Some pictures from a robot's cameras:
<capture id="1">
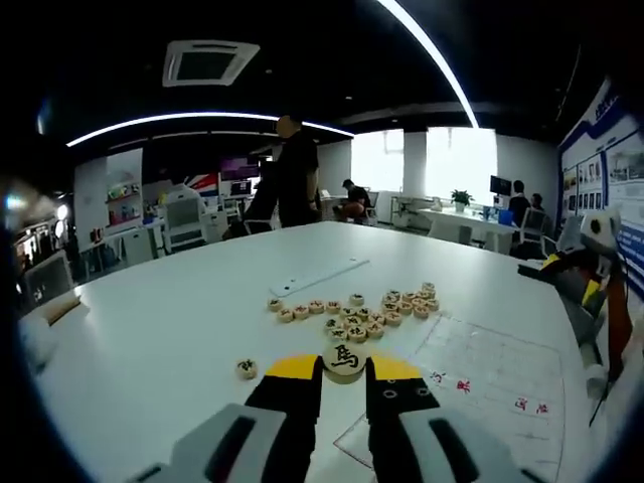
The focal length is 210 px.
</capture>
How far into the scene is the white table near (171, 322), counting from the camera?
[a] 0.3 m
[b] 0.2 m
[a] 0.3 m
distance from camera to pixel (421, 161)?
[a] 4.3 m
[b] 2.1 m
[a] 4.3 m
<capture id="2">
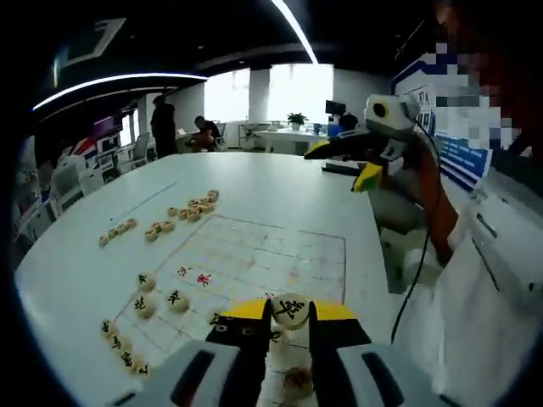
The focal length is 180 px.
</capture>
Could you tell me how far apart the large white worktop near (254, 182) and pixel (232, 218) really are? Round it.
0.2 m
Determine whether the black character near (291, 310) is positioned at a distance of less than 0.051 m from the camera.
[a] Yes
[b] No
[b] No
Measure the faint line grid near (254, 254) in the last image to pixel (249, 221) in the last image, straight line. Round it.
0.1 m
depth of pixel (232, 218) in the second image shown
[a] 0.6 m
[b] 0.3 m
[b] 0.3 m
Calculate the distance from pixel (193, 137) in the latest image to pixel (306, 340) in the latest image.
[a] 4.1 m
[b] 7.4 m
[a] 4.1 m
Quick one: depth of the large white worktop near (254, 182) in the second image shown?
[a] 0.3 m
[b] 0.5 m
[b] 0.5 m
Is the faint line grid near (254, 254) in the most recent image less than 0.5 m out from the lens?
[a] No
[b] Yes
[b] Yes
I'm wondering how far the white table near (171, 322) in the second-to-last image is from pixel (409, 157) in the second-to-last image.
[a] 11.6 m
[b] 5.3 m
[b] 5.3 m
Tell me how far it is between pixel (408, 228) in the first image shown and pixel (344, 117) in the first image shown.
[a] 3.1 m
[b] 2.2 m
[a] 3.1 m
